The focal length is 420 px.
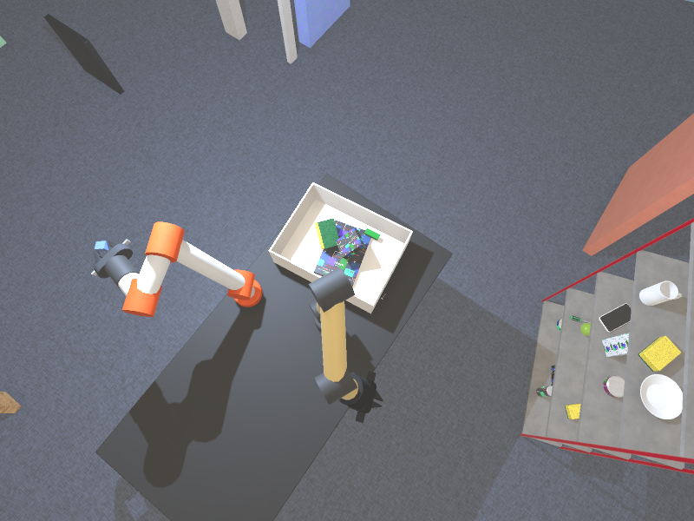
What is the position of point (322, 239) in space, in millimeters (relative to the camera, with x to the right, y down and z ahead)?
(-87, -75, 1494)

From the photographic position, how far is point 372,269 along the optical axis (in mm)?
1542

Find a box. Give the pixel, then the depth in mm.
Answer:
(350, 243), 1463 mm

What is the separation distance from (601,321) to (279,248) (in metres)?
1.428

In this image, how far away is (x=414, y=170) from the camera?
9.056 ft

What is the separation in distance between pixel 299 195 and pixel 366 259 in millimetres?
1266

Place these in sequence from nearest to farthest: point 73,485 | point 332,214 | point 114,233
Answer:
point 332,214 < point 73,485 < point 114,233

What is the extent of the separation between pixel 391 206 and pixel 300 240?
1219 mm

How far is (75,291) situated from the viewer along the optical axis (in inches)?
97.69

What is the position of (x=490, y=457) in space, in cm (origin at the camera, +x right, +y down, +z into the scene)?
(74.7, 102.3, 220.7)

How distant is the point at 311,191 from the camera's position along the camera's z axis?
154.9 cm

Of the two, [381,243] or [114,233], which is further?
[114,233]

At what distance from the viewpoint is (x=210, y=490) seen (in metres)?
1.308

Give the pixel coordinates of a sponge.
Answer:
(327, 233)

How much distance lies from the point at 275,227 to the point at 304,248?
1104 mm

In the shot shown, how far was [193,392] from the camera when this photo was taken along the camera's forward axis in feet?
4.600

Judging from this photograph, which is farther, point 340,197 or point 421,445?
point 421,445

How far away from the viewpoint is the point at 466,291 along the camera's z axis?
8.193 ft

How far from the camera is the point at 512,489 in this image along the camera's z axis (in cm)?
215.8
